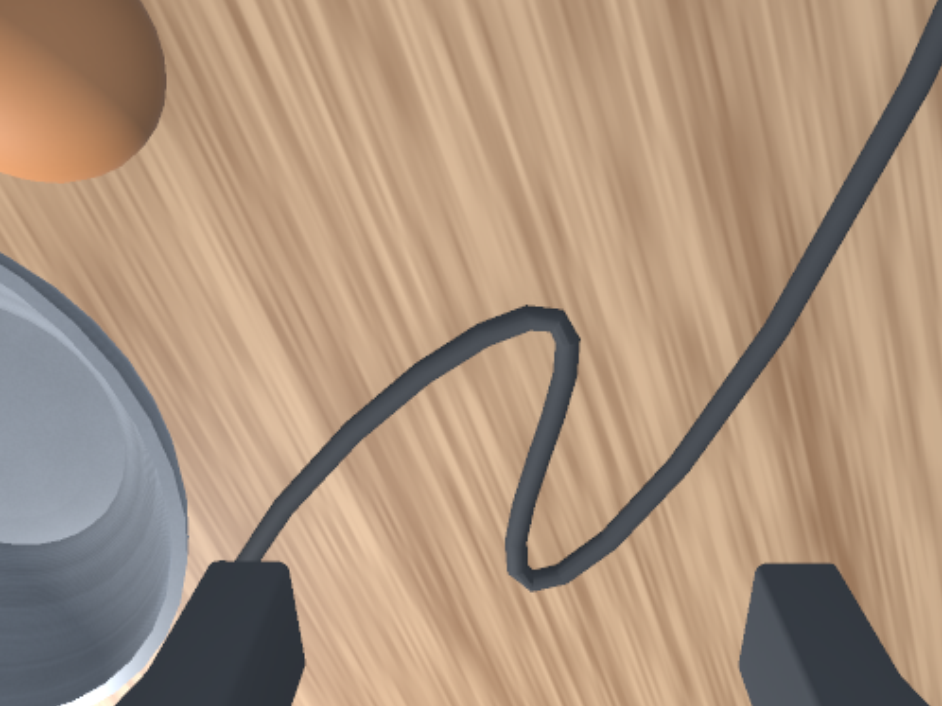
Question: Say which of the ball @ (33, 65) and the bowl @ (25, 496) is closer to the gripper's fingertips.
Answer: the ball

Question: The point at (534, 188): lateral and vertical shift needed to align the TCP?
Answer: right: 0.2 cm, up: 4.2 cm

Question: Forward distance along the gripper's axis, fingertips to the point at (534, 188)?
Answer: 7.9 cm

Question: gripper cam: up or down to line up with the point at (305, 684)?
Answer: down

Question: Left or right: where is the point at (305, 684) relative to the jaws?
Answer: left

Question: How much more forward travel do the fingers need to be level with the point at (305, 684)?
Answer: 7.2 cm

